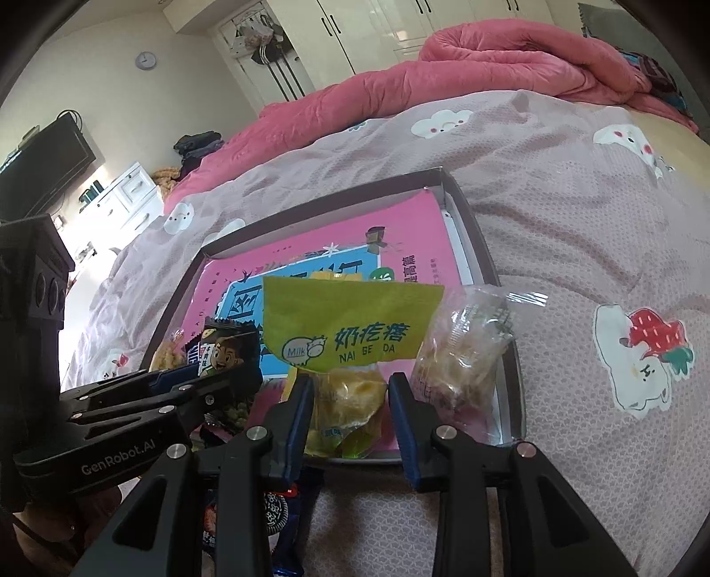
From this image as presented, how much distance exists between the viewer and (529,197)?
0.549 ft

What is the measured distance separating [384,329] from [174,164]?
8.059 ft

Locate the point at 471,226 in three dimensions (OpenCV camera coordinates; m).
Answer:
(0.079, -0.055, 0.162)

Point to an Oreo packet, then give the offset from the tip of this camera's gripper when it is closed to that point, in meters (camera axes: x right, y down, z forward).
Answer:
(275,501), offset (-0.039, 0.059, -0.022)

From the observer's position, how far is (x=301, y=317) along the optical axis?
0.110m

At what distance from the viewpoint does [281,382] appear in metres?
0.173

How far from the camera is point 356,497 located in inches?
4.58

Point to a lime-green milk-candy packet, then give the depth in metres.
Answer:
(350, 323), 0.114 metres

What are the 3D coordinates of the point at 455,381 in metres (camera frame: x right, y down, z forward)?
(0.041, 0.028, 0.102)

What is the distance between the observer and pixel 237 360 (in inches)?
5.67

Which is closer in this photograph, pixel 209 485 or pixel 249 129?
pixel 209 485

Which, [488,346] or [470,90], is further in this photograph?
[470,90]

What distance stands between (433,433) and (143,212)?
1.774 m

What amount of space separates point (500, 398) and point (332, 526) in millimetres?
107

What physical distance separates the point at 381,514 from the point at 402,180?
25.5cm

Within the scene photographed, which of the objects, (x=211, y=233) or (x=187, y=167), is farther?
(x=187, y=167)

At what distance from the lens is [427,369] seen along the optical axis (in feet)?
0.369

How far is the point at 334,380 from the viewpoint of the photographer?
11.3 cm

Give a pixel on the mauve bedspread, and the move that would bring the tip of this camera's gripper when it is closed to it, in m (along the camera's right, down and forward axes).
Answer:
[577,221], offset (0.166, -0.102, 0.013)

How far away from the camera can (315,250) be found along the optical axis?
0.252 m
